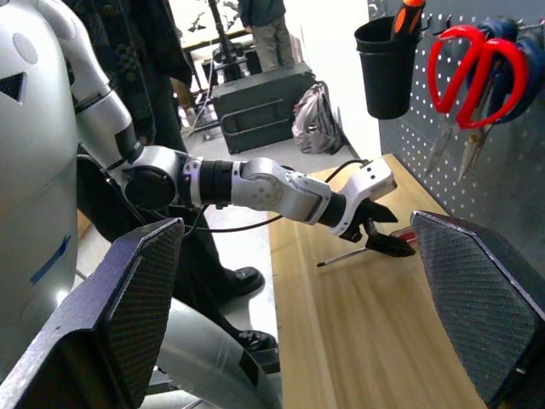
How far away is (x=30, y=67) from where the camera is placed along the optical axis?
0.22 m

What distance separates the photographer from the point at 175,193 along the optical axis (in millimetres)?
398

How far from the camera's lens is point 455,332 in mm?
83

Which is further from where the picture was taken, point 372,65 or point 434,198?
point 434,198

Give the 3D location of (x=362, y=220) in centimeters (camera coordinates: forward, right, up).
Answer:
(46.0, 12.8, -2.2)

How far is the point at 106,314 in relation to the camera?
60 mm

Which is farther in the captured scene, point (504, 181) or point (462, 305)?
point (504, 181)

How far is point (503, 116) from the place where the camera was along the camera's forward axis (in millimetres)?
284

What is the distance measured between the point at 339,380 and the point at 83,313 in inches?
13.94

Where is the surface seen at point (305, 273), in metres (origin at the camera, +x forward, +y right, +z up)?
(0.500, 0.055, -0.104)

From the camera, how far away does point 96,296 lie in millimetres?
63

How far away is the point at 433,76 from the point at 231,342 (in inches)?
18.10

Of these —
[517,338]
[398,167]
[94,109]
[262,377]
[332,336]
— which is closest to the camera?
[517,338]

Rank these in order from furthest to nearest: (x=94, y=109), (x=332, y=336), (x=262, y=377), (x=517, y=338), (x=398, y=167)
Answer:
(x=398, y=167), (x=262, y=377), (x=332, y=336), (x=94, y=109), (x=517, y=338)

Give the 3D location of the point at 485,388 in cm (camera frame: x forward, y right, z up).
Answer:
(7.1, 4.6, -3.9)

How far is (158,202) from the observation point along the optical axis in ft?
1.30

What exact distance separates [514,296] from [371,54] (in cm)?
41.2

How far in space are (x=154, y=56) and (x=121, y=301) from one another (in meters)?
0.87

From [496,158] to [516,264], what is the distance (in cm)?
37.8

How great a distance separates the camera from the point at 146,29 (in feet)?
2.56

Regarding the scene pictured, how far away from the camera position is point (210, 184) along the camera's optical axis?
405 millimetres

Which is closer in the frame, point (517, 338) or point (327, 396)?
point (517, 338)
